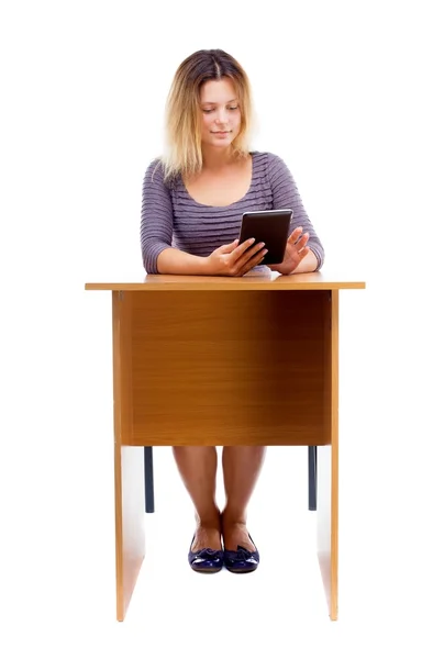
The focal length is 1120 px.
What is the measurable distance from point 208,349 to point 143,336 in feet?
0.63

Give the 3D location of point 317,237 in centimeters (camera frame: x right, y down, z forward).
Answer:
(30, -27, 335)

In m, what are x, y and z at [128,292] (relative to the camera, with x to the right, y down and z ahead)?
(-0.25, -0.11, 3.20)

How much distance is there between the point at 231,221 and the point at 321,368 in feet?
1.70

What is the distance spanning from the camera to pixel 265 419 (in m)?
3.23

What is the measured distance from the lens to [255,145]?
341 cm

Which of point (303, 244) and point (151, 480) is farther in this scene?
point (151, 480)

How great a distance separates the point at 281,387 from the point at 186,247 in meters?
0.54

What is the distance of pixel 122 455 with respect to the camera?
296cm

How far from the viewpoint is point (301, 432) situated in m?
3.22

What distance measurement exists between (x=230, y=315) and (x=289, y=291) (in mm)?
184

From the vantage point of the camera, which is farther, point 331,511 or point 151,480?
point 151,480

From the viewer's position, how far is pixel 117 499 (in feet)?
9.68

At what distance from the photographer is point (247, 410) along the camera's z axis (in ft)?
10.6

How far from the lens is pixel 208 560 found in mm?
3320

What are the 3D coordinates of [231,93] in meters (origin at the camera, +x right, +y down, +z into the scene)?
(0.04, -0.69, 3.27)

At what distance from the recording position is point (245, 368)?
3.24 meters

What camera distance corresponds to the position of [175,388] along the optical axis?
3238mm

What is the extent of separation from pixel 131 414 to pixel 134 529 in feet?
1.14

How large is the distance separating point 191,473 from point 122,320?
0.58 m

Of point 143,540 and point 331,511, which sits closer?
point 331,511
